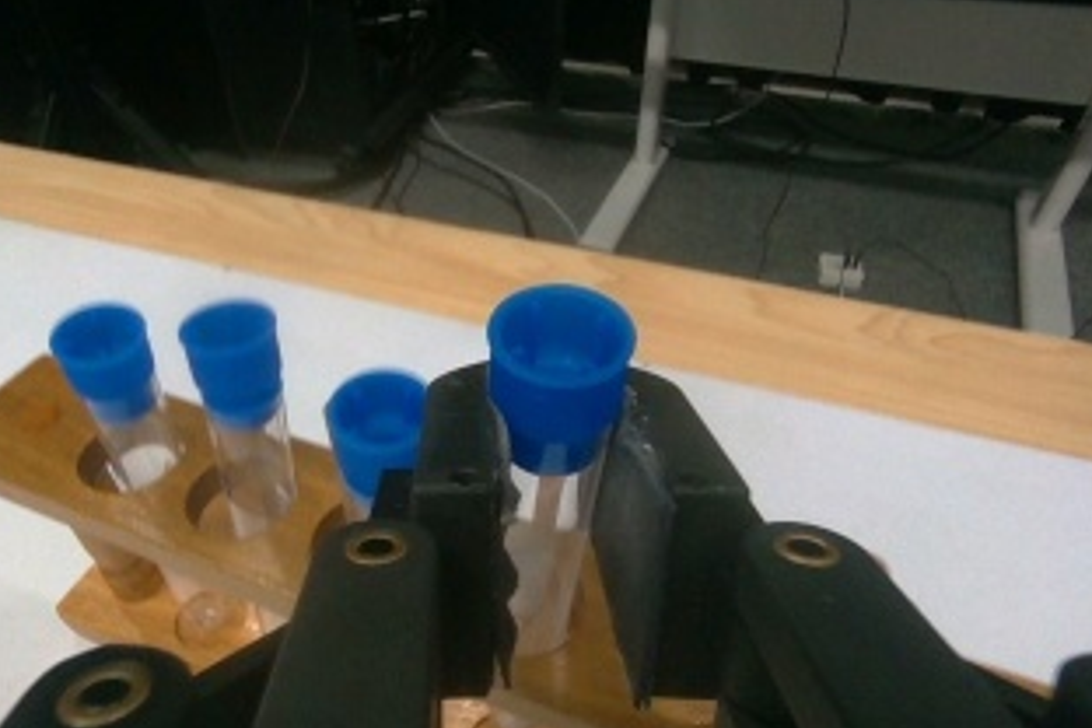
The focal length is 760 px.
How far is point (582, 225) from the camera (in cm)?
154.0
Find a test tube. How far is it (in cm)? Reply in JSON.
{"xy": [229, 334], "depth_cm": 13.3}
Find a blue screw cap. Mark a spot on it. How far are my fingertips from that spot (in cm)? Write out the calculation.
Where the fingertips would meet: at (531, 435), depth ≈ 11.2 cm
Blue screw cap: at (99, 337), depth ≈ 13.9 cm
Ahead = object depth - fingertip depth = 13.9 - 11.2 = 2.7 cm
Right of the fingertips ≈ -7.7 cm
Down from the fingertips ≈ -1.6 cm
Total distance = sqrt(ahead^2 + right^2 + down^2) = sqrt(2.7^2 + (-7.7)^2 + (-1.6)^2) = 8.3 cm
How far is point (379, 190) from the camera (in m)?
1.683
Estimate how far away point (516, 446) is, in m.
0.079
